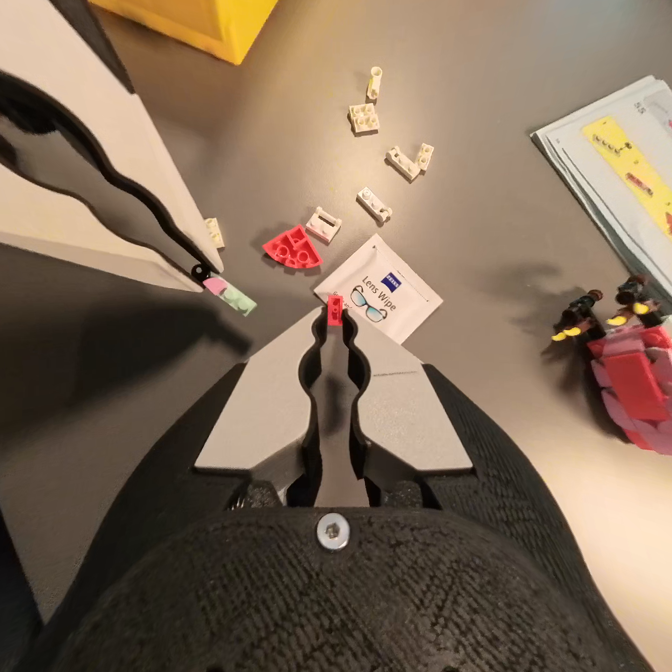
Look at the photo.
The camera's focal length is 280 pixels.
[request] please estimate depth for the yellow container @ (189, 25)
A) 146 mm B) 78 mm C) 275 mm
[reply] A
[request] Estimate the camera's range to the wipe sachet @ (378, 291).
A) 45 mm B) 24 mm C) 160 mm D) 85 mm
[reply] C
[request] the depth at the surface at (530, 452)?
A) 289 mm B) 83 mm C) 539 mm D) 155 mm
[reply] D
[request] For this image, determine the depth of the surface at (126, 204).
A) 99 mm B) 154 mm
[reply] B
[request] For this image, determine the depth of the surface at (104, 382).
A) 231 mm B) 137 mm C) 81 mm
[reply] B
